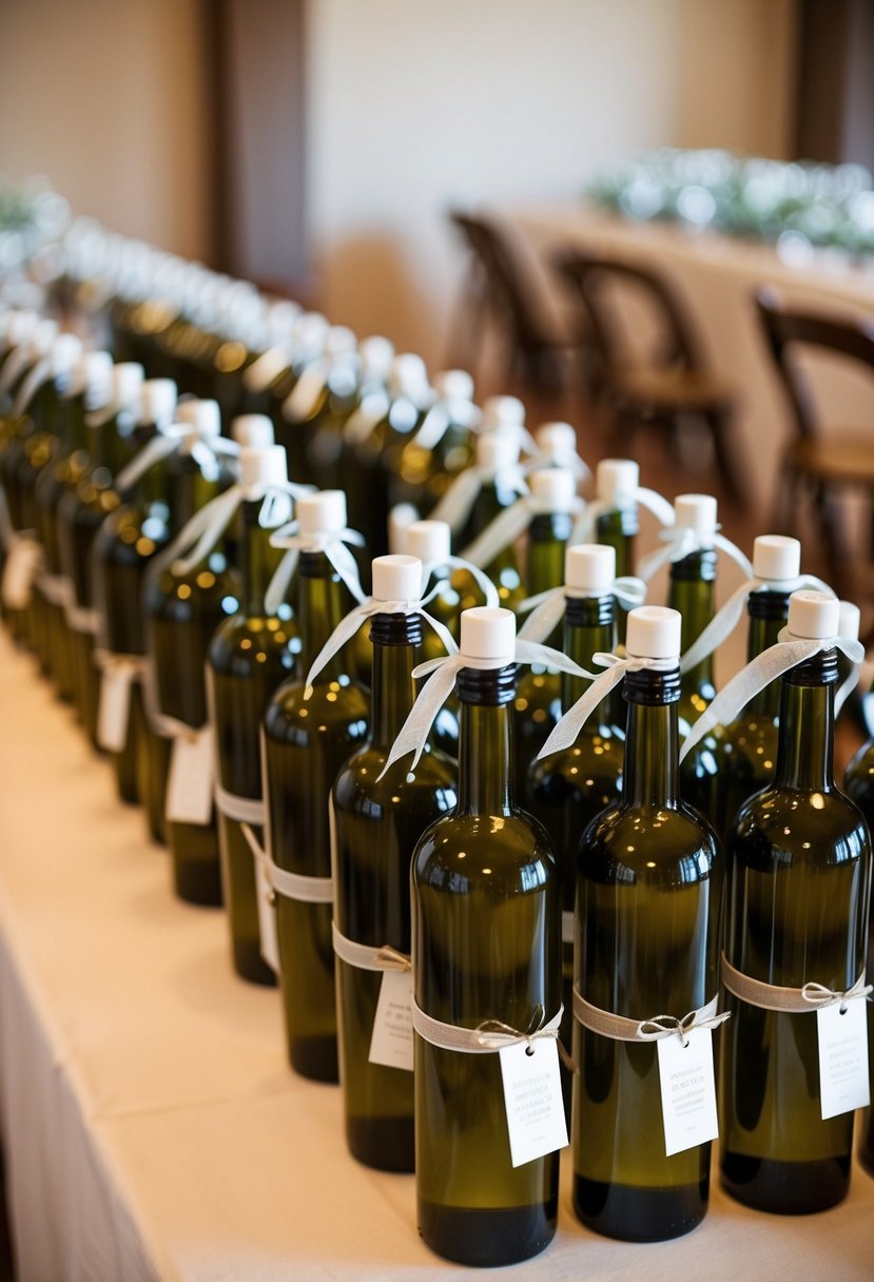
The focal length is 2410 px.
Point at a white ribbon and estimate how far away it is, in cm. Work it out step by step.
Position in the image: (447, 683)
Edges: (379, 776), (547, 645)
Size in the image = √((547 - 379)² + (776 - 645)²) = 213 px
Real size ≈ 10.7 cm
Depth = focal length × real size / size in the image = 2410 × 10.7 / 213 = 121.1 cm
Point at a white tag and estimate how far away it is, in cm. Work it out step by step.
Position in the image: (687, 1090)
Edges: (687, 1147), (690, 1030)
Size in the image = √((690 - 687)² + (1147 - 1030)²) = 117 px
Real size ≈ 6.0 cm
Depth = focal length × real size / size in the image = 2410 × 6.0 / 117 = 123.6 cm
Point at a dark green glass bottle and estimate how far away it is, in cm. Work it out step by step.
Position in the image: (480, 978)
Edges: (480, 1260), (485, 609)
Size in the image = √((485 - 480)² + (1260 - 609)²) = 651 px
Real size ≈ 32.4 cm
Depth = focal length × real size / size in the image = 2410 × 32.4 / 651 = 119.9 cm
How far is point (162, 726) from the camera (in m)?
1.67
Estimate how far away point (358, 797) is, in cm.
126.9
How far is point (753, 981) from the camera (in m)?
1.24
